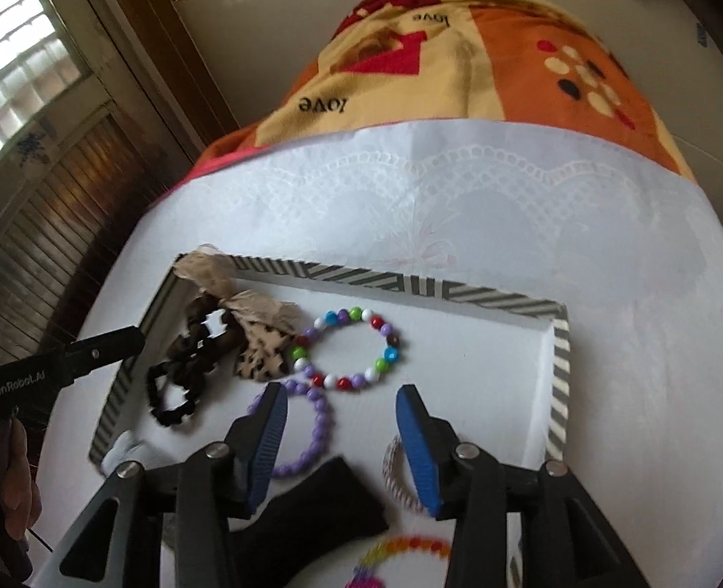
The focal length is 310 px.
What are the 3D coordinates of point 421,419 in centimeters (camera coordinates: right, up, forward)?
(1.9, -3.9, 9.1)

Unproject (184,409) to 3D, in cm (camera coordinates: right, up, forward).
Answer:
(-14.0, -9.0, 20.4)

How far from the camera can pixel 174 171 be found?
0.547 metres

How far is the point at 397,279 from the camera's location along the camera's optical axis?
7.89 inches

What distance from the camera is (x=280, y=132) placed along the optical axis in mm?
297

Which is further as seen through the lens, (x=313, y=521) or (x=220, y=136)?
(x=220, y=136)

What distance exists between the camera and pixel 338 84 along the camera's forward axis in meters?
0.281

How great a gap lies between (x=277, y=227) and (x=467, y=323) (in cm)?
18.1

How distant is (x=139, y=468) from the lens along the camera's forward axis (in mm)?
57

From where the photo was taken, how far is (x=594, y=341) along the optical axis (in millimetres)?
177

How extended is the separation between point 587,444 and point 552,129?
246 mm

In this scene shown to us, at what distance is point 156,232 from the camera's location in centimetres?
34.4

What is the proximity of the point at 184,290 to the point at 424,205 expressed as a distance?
9.41 inches

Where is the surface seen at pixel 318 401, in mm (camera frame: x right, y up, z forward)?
(-28, -70, 193)

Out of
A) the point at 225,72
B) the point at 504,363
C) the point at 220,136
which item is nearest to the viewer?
the point at 504,363

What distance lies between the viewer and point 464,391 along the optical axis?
182 mm

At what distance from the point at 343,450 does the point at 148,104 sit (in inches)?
27.23

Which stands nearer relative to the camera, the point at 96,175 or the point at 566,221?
the point at 566,221

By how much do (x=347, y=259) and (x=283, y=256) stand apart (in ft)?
0.194

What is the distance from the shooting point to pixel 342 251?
241 millimetres

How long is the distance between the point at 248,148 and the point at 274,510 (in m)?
0.342

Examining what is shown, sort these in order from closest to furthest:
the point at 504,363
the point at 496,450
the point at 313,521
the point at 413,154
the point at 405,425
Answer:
the point at 405,425 → the point at 313,521 → the point at 496,450 → the point at 504,363 → the point at 413,154

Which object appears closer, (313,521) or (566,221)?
(313,521)
